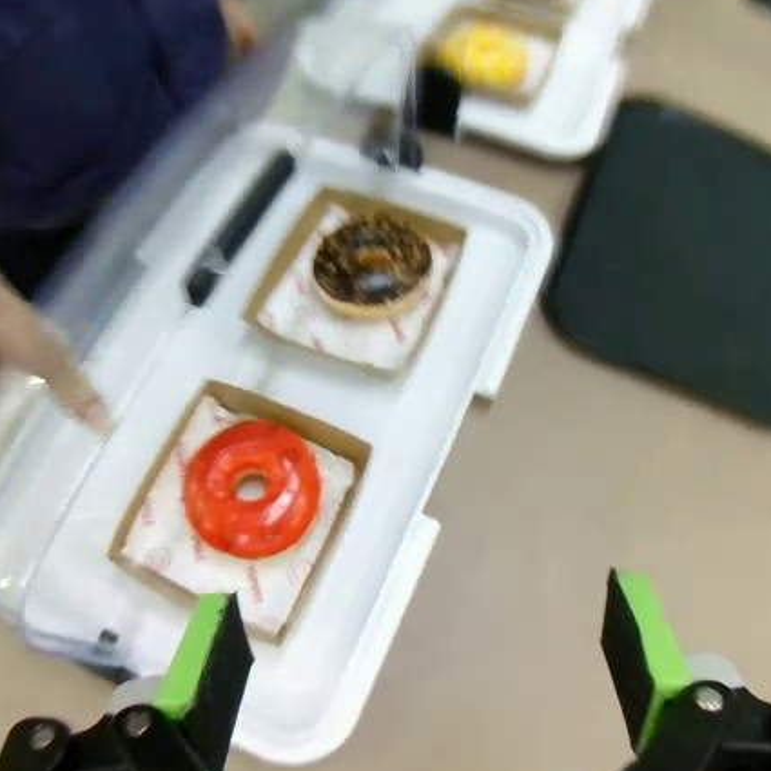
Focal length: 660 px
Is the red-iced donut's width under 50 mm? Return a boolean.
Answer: False
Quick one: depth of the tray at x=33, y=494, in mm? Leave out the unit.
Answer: 276
